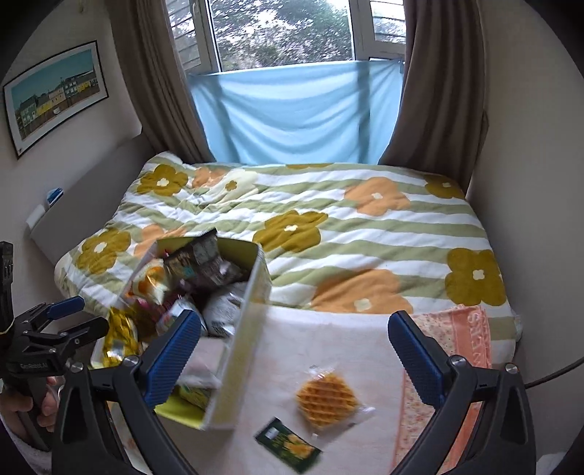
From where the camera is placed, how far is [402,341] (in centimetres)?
9.0

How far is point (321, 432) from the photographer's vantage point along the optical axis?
0.256m

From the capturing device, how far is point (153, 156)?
125.7 cm

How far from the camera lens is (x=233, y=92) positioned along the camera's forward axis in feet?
3.735

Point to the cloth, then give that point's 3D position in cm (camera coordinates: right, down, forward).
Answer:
(292, 347), at (0.1, 17.2, 36.6)

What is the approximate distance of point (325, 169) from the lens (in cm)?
107.6

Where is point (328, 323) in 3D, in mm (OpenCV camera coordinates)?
(67, 137, 393)

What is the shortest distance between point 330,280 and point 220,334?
403 millimetres

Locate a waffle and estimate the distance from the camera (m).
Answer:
(327, 400), 0.275 m

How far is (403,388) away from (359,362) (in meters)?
0.093

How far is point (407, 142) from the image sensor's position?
1.007 meters

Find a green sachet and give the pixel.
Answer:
(288, 448)

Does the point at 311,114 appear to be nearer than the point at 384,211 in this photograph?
No

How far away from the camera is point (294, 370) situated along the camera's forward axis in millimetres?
337

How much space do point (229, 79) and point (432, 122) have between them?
122.5 cm

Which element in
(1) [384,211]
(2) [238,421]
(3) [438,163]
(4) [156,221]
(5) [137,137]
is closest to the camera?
(2) [238,421]

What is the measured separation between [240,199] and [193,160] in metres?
0.684

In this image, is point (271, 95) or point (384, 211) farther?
point (271, 95)

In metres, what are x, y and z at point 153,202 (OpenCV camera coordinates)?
(-0.714, -0.237, 0.976)

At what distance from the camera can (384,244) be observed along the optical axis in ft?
2.391

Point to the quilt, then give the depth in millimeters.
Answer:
(329, 238), 789 millimeters
